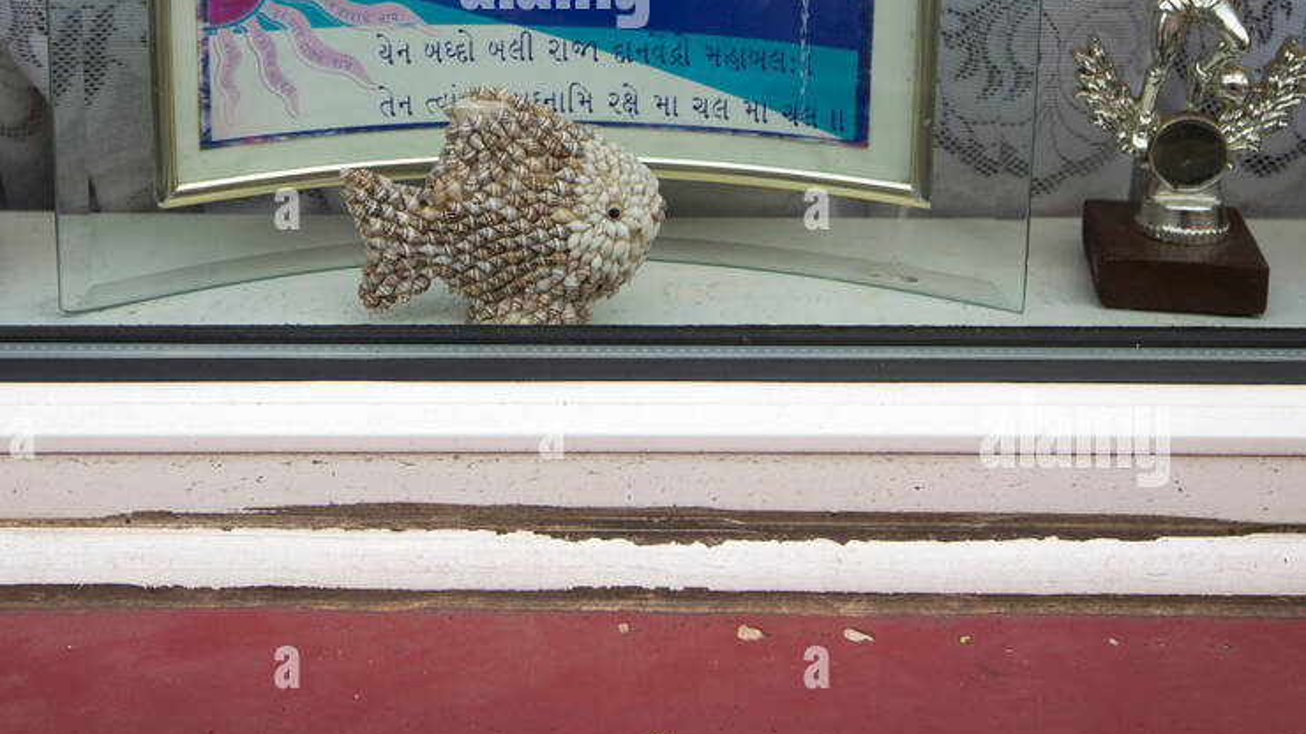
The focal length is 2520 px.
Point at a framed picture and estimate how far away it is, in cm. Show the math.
Pixel: (547, 29)
Endpoints: (149, 22), (934, 29)
Apparent size = √((934 - 149)² + (29 - 22)²) = 785 px
Actual size ≈ 25.9 cm
Distance = focal length · actual size / apparent size = 2520 · 25.9 / 785 = 83.1 cm
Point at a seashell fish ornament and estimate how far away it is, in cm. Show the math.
Pixel: (509, 217)
Endpoints: (357, 228), (666, 203)
Apparent size = √((666 - 357)² + (228 - 203)²) = 310 px
Actual size ≈ 9.8 cm
Distance = focal length · actual size / apparent size = 2520 · 9.8 / 310 = 79.7 cm
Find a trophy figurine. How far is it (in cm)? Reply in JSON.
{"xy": [1197, 134], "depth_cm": 83.0}
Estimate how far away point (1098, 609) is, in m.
0.76
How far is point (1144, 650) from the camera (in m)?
0.74
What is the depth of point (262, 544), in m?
0.77
